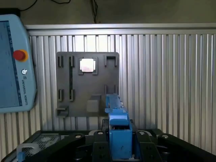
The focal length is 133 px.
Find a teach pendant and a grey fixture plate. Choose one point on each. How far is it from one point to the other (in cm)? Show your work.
Teach pendant: pixel (14, 64), depth ≈ 40.1 cm
Grey fixture plate: pixel (87, 84), depth ≈ 44.0 cm
Offset across the image ≈ 22.9 cm
Depth offset = 44.0 - 40.1 = 3.9 cm
Distance = sqrt(offset across the image^2 + depth offset^2) = sqrt(22.9^2 + 3.9^2) = 23.2 cm
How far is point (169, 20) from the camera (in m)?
1.263
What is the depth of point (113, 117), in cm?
12.5
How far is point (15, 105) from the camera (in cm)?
41.6
